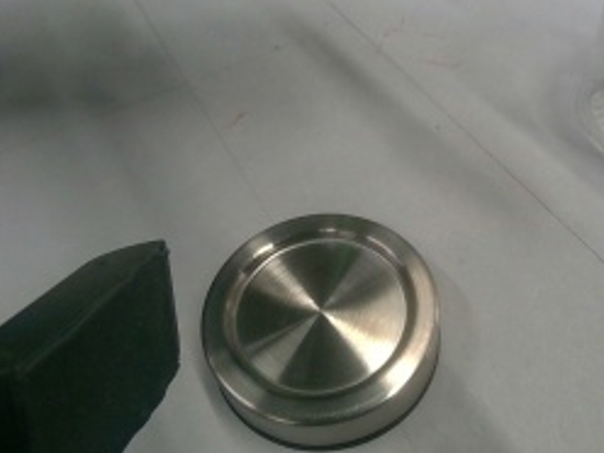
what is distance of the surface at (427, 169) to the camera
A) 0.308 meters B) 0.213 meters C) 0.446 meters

B)

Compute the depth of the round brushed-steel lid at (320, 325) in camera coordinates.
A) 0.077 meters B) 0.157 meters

B)

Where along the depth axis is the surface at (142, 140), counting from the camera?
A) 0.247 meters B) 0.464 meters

A)

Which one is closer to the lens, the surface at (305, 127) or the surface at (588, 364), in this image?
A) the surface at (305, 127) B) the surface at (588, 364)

B)

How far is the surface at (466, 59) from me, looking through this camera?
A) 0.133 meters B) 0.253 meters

B)

